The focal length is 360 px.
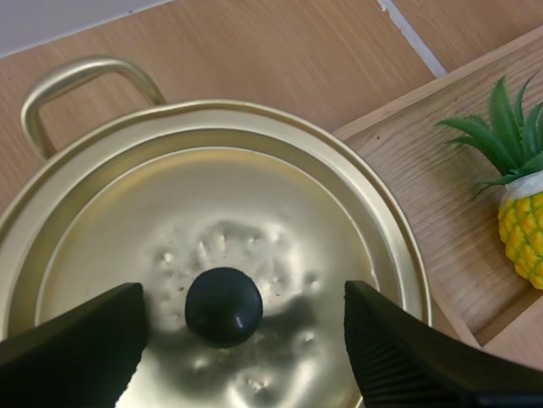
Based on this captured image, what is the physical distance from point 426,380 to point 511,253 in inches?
7.52

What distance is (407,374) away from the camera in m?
0.07

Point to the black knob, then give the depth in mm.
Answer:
(222, 303), 111 mm

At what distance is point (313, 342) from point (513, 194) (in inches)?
6.17

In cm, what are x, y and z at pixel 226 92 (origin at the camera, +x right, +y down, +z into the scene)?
(-3.1, -7.6, 24.2)

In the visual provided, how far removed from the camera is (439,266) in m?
0.22

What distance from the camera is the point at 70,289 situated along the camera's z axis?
13.3 cm

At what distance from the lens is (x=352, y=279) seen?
5.76 inches

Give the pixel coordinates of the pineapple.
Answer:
[535,231]

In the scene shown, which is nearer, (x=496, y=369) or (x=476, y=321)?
(x=496, y=369)

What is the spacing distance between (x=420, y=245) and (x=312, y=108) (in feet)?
0.39

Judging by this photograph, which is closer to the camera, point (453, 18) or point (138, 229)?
point (138, 229)

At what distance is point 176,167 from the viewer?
0.15 m

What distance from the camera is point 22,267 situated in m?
0.13

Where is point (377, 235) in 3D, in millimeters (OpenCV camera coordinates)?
(46, 14, 153)

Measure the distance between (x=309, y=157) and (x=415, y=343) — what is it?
0.330ft

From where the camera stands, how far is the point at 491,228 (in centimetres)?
23.5

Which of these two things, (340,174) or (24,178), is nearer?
(340,174)

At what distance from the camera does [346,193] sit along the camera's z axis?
0.513 feet

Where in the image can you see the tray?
[439, 172]
